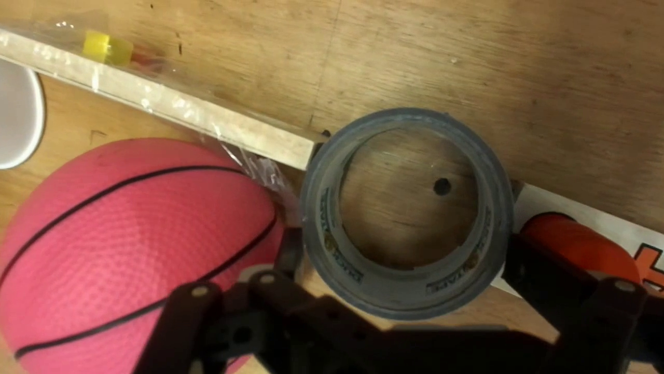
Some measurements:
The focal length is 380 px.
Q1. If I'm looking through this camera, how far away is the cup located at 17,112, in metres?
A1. roughly 0.244 metres

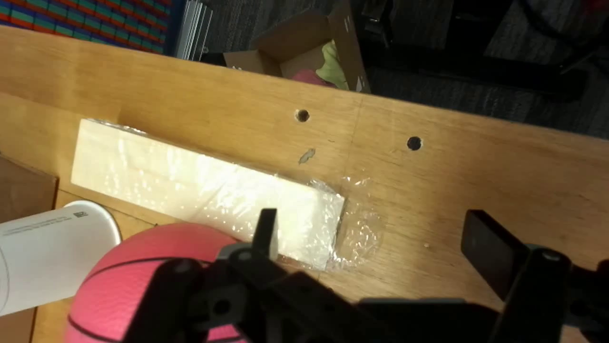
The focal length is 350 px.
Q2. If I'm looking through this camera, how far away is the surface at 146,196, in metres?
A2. roughly 0.265 metres

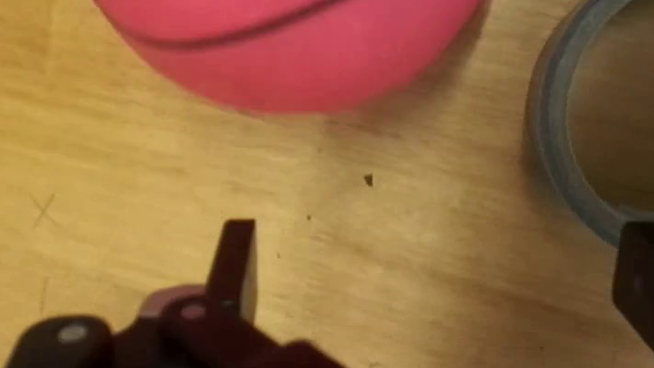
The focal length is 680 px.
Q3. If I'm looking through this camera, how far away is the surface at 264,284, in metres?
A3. roughly 0.270 metres

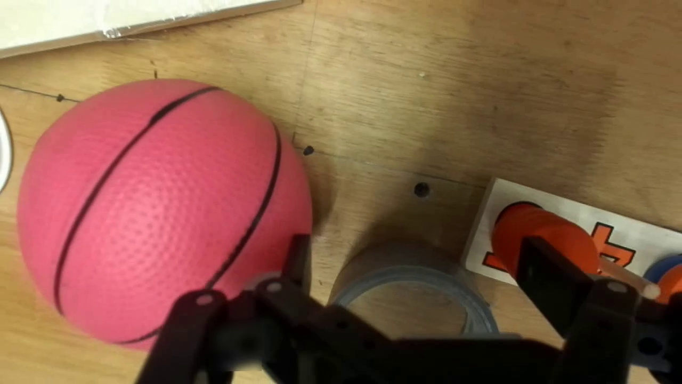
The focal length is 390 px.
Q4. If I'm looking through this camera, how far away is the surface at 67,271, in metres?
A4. roughly 0.138 metres

